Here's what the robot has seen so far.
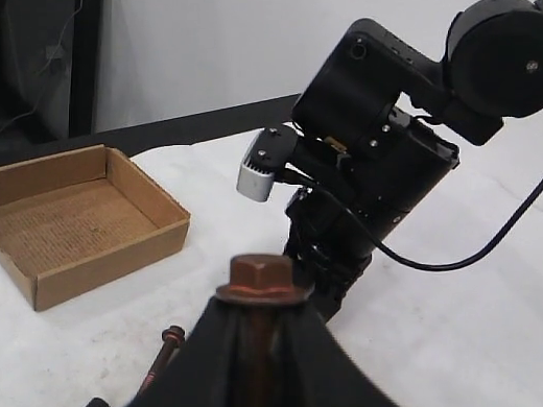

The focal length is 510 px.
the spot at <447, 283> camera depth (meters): 0.580
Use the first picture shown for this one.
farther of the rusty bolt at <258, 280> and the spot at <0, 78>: spot at <0, 78>
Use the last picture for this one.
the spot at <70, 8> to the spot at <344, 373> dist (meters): 1.614
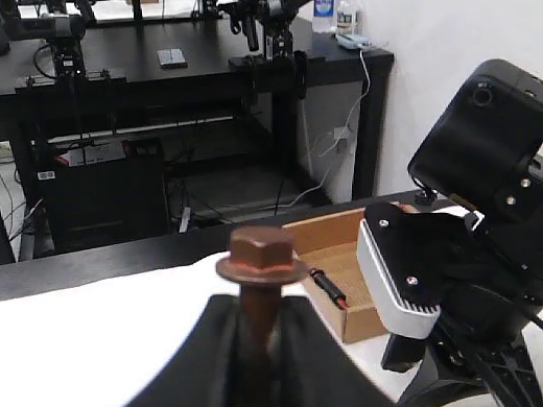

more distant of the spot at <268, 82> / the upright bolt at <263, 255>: spot at <268, 82>
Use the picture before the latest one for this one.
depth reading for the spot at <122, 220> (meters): 0.532
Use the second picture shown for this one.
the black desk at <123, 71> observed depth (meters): 1.317
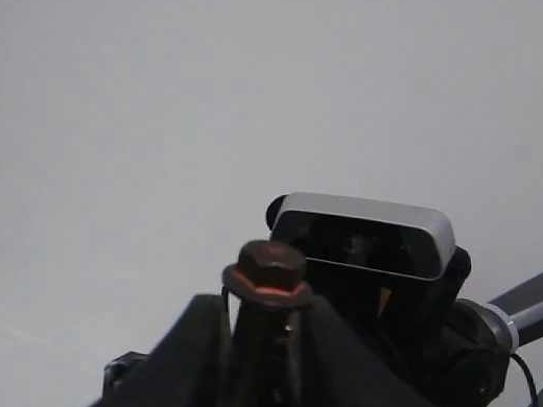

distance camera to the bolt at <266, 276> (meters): 0.099
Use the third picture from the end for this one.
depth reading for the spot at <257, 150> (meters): 0.346
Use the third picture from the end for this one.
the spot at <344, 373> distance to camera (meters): 0.085
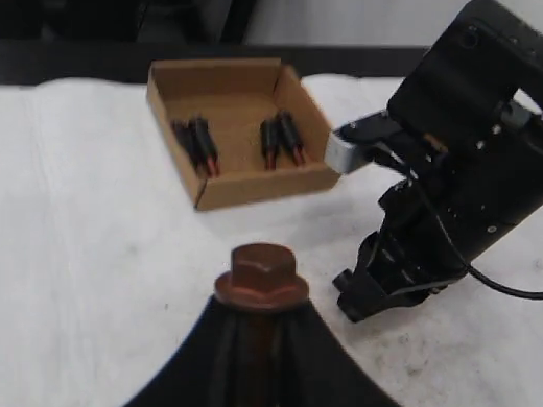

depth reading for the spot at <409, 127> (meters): 0.338
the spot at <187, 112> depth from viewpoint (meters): 0.528
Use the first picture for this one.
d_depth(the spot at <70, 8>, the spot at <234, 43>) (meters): 0.394
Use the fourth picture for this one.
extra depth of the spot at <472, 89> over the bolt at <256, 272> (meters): 0.202
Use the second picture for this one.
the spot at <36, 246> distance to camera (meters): 1.833
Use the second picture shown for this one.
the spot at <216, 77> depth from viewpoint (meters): 1.326
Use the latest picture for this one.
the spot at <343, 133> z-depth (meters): 0.354
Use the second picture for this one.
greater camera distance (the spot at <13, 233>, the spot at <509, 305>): spot at <13, 233>
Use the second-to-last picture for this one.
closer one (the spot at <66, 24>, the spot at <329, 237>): spot at <329, 237>
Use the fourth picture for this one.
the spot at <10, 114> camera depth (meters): 0.450
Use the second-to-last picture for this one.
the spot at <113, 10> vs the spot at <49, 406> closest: spot at <113, 10>
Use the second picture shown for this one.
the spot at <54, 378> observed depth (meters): 0.440
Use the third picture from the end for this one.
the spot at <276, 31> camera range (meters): 1.359
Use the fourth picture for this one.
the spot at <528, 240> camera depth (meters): 0.569
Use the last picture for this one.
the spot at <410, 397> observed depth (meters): 0.401
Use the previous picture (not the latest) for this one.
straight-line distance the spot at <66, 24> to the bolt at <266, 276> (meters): 0.516
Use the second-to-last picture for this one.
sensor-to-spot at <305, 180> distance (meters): 0.550
